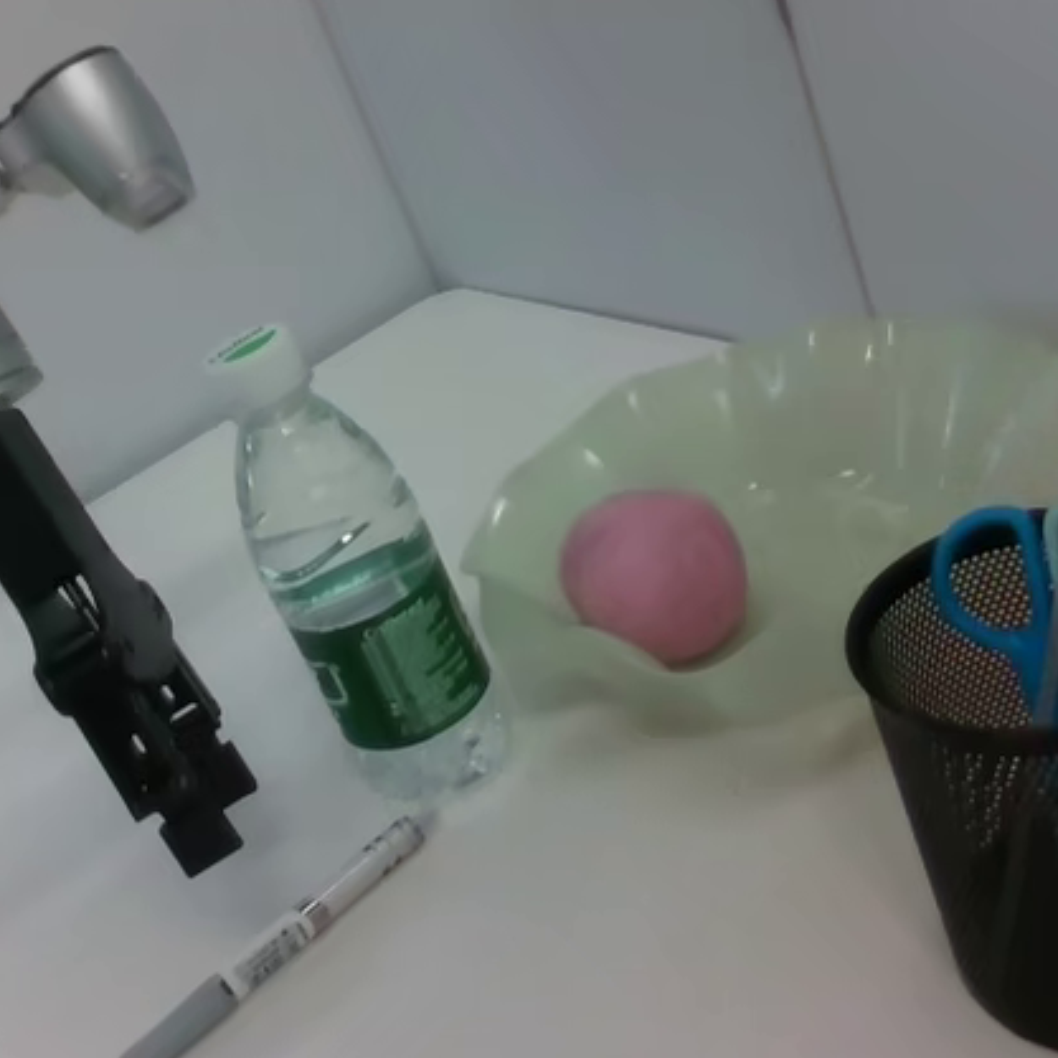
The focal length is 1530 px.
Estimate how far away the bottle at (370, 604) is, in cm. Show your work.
Real size ≈ 17.7 cm
Edges: (238, 339), (460, 784)
Size in the image = sqrt((460 - 238)^2 + (784 - 339)^2) = 497 px
Depth = focal length * real size / size in the image = 1530 * 17.7 / 497 = 54.5 cm
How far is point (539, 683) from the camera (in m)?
0.583
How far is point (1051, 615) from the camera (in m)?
0.362
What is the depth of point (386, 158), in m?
0.974
